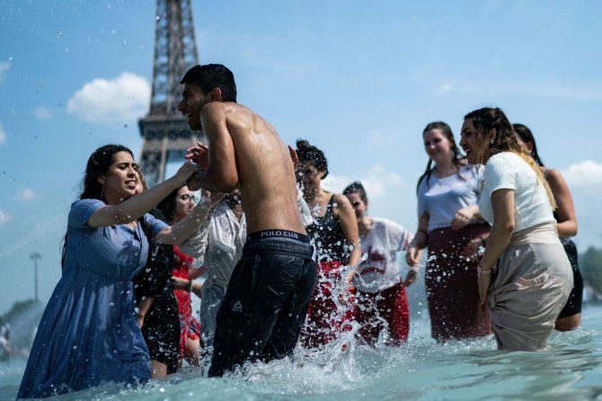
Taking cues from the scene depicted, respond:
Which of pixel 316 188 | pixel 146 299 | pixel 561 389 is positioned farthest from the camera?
pixel 316 188

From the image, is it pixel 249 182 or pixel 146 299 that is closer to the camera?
pixel 249 182

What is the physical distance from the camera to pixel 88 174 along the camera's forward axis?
4.26m

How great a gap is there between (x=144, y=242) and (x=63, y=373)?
2.97 feet

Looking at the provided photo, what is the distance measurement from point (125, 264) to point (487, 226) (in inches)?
136

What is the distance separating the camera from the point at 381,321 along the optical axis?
6.72m

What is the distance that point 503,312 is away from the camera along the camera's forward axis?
404cm

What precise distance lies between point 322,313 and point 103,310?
7.22 ft

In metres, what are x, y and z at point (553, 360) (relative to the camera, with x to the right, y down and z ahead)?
(1.49, 0.95, 3.86)

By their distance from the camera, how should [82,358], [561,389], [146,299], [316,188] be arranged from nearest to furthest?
[561,389] → [82,358] → [146,299] → [316,188]

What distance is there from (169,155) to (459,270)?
39.3 metres

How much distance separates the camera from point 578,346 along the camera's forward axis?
4789mm

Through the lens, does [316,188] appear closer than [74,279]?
No

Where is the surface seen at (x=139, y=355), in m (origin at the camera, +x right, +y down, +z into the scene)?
(-0.95, 0.92, 3.87)

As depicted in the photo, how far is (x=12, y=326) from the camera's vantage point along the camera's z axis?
26.9 meters

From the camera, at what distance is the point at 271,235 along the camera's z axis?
11.1ft

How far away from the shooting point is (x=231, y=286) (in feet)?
11.1

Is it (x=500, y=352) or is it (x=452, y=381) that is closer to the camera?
(x=452, y=381)

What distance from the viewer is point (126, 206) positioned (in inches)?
143

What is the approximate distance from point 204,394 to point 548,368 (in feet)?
6.21

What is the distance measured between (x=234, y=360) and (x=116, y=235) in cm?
118

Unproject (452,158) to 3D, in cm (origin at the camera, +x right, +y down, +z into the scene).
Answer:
(148, -41, 640)

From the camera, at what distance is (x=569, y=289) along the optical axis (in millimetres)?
4008
